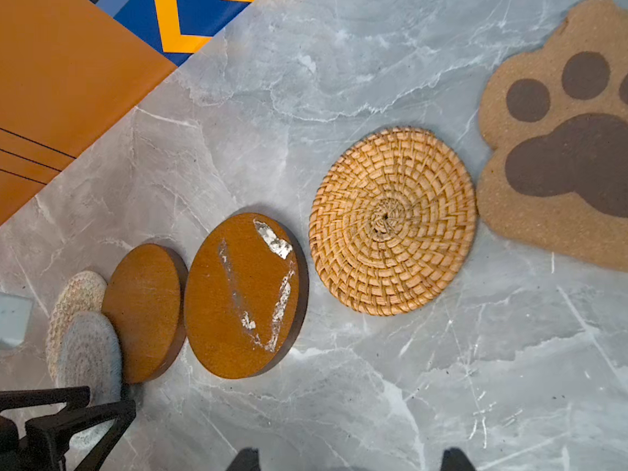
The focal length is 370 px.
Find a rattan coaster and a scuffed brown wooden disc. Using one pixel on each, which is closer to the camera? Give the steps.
Rattan coaster: at (392, 219), depth ≈ 21.9 cm
Scuffed brown wooden disc: at (245, 297), depth ≈ 25.5 cm
Compare the depths: 21.9 < 25.5
Answer: rattan coaster
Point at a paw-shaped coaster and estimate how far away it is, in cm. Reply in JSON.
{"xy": [623, 118], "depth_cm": 17.0}
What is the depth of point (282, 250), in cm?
24.7
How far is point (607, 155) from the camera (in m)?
0.171
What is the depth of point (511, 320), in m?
0.183
